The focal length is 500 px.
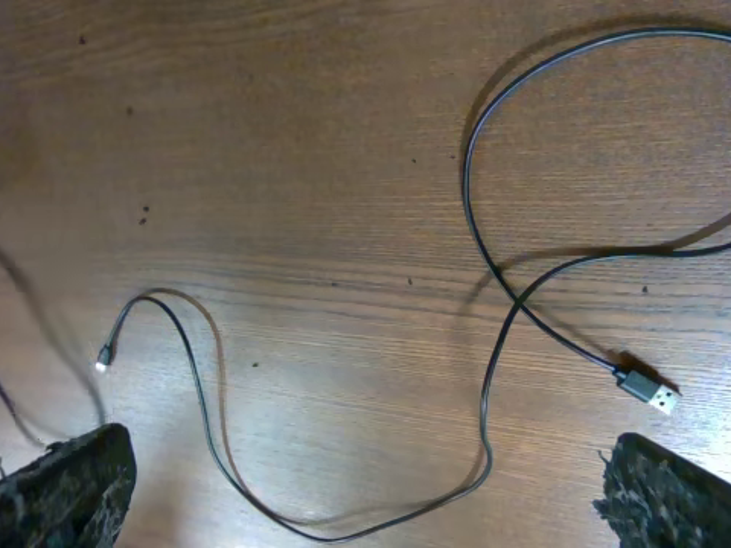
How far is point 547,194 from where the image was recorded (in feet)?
0.820

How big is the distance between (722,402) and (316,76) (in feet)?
0.910

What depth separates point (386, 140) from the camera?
0.276m

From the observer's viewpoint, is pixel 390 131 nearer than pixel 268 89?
Yes

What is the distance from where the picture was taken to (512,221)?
26.1 centimetres

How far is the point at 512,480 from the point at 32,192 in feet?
1.411

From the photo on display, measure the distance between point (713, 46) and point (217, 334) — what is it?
341 mm

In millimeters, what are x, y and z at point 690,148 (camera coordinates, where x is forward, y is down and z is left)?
(219, -57, -148)

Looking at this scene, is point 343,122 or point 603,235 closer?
point 603,235

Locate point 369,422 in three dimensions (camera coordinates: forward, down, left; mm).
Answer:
(341, 102, -3)

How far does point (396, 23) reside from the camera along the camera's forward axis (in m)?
0.255

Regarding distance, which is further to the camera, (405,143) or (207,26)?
(207,26)

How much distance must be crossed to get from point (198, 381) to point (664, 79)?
36.6 cm

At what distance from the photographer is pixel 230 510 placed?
1.414 ft

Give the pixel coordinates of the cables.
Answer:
(509, 285)

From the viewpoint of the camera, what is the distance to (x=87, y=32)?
1.112 feet

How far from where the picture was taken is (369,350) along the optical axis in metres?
0.323

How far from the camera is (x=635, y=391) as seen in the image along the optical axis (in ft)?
0.833
